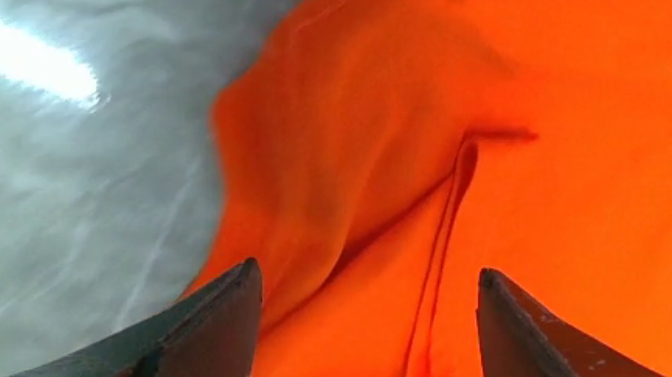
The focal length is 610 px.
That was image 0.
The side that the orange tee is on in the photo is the right.
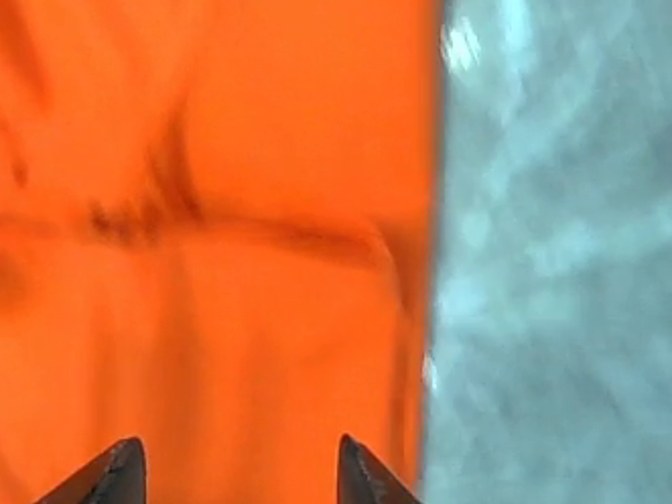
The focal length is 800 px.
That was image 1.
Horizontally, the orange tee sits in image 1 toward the left.
